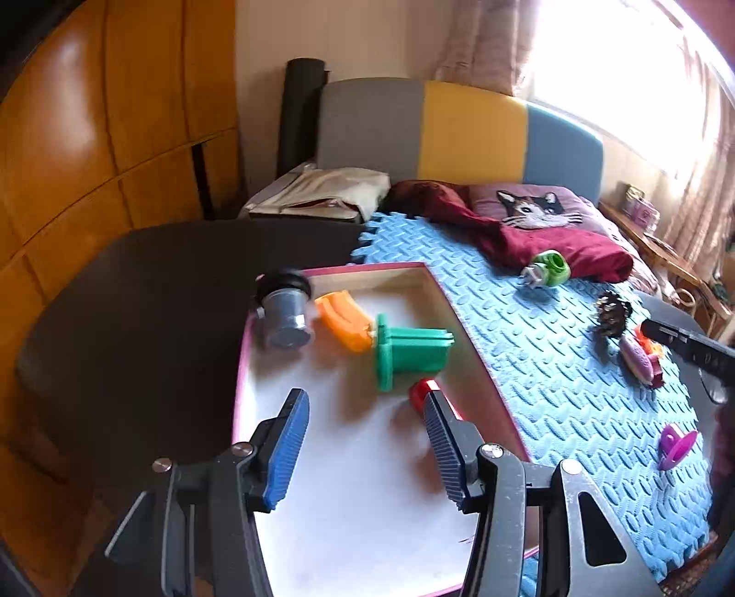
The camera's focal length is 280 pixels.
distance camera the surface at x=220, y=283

349 millimeters

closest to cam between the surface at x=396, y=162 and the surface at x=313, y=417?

the surface at x=313, y=417

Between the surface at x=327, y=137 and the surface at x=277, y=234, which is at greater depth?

the surface at x=327, y=137

